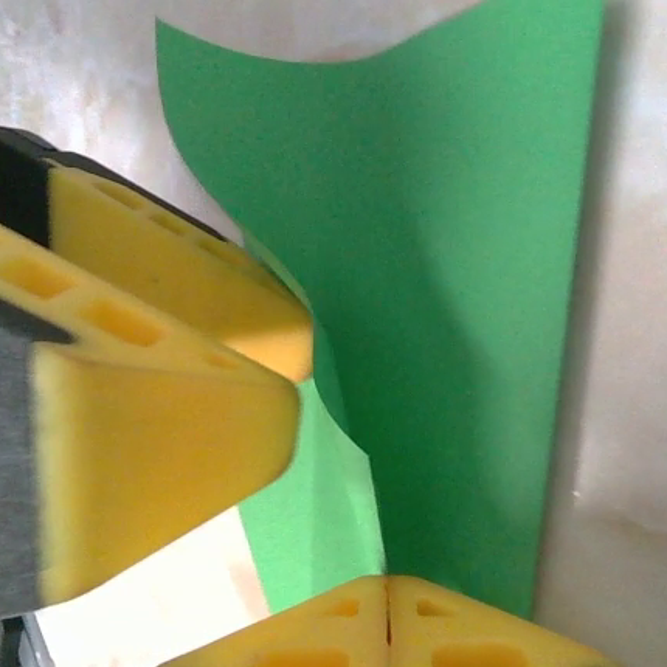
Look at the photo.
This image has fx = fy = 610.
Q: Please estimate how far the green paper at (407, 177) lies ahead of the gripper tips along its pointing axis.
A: About 4.4 cm
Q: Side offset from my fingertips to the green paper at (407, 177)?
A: Right 0.4 cm
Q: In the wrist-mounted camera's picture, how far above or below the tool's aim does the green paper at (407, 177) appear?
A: Up 5.8 cm
